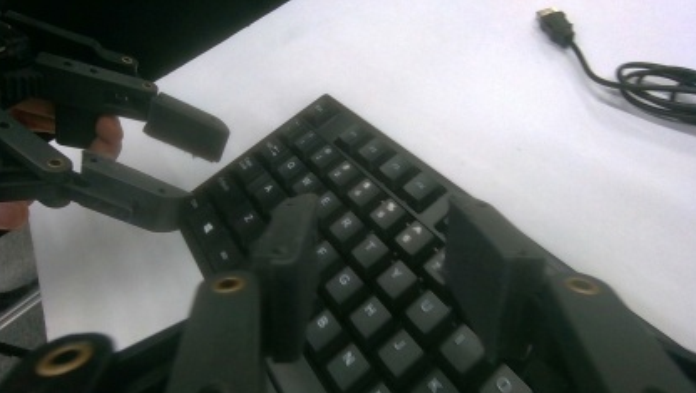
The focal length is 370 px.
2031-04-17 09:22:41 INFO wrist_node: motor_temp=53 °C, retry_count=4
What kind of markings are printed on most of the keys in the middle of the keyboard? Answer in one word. Letters
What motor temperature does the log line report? The log line reports a motor temperature of 53 °C.
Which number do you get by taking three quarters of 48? Thirty-six
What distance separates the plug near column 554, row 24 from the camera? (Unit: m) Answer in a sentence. The plug near column 554, row 24 lies at roughly 0.254 m from the camera.
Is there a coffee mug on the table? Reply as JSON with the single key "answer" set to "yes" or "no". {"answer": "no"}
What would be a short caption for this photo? Robot grippers over a black keyboard
